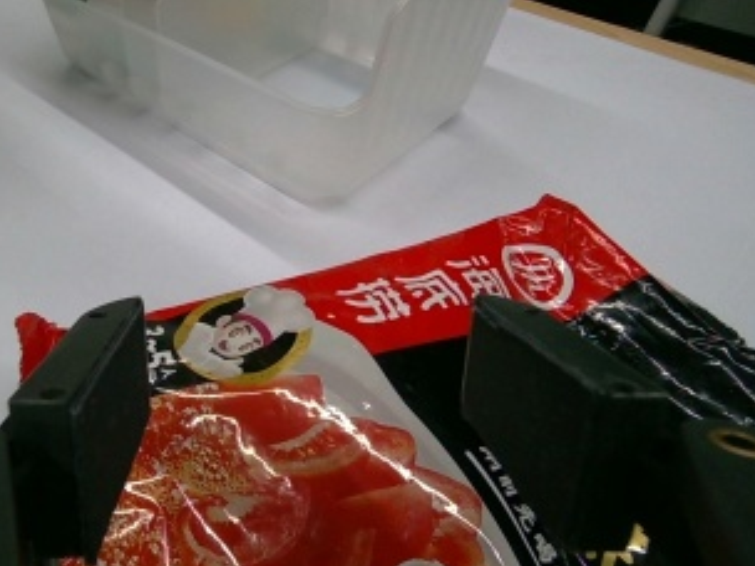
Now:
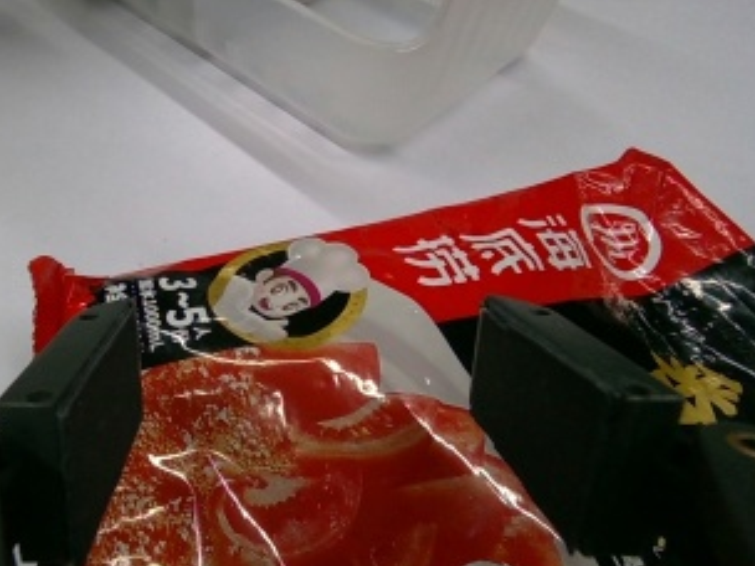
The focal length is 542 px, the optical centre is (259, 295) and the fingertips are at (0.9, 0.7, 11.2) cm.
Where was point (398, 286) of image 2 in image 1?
[339, 325]
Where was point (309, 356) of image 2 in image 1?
[261, 388]
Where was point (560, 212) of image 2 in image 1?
[483, 253]
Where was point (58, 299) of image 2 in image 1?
[41, 350]
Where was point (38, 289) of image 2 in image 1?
[23, 342]
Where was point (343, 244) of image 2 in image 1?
[292, 290]
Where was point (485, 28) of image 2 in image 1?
[416, 93]
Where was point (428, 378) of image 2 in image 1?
[365, 403]
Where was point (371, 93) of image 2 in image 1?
[319, 153]
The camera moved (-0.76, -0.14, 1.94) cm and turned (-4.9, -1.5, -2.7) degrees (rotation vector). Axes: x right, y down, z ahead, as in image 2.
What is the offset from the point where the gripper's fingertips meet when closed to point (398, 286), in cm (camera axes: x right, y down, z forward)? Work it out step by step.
Same point in image 1: (339, 325)
Lens distortion: small
Without the rotation = (339, 325) rotated by (4.9, 1.5, 2.7) degrees = (353, 283)
Shift in x = 353 - 398 = -45 px
Pixels from centre = 353 - 259 = 94 px
Depth = (focal length * move right - pixels from centre * move ahead) / shift = (542 * (-0.76) - 94 * 1.94) / (-45) = (-411.92 - 182.36) / (-45) = -594.28 / (-45) = 13.2 cm
Right of the camera = (x - centre x) * depth / focal length = (398 - 259) * 13.2 / 542 = 3.4 cm
Down from the camera = (y - centre y) * depth / focal length = (286 - 295) * 13.2 / 542 = -0.2 cm
Offset = (right, down, depth) - fingertips = (3.4, -0.2, 13.2) - (0.9, 0.7, 11.2) = (2.5, -0.9, 2.0) cm
If I closed now, would that point be between the fingertips? no
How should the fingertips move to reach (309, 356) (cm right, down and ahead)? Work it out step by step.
Same point in image 1: (261, 388)
Lens distortion: small
Without the rotation = (261, 388) rotated by (4.9, 1.5, 2.7) degrees = (272, 341)
Shift in x = 272 - 309 = -37 px
Pixels from centre = 272 - 259 = 13 px
Depth = (focal length * move right - pixels from centre * move ahead) / shift = (542 * (-0.76) - 13 * 1.94) / (-37) = (-411.92 - 25.22) / (-37) = -437.14 / (-37) = 11.8 cm
Right of the camera = (x - centre x) * depth / focal length = (309 - 259) * 11.8 / 542 = 1.1 cm
Down from the camera = (y - centre y) * depth / focal length = (356 - 295) * 11.8 / 542 = 1.3 cm
Offset = (right, down, depth) - fingertips = (1.1, 1.3, 11.8) - (0.9, 0.7, 11.2) = (0.2, 0.6, 0.6) cm
If I closed now, would that point be between the fingertips? yes
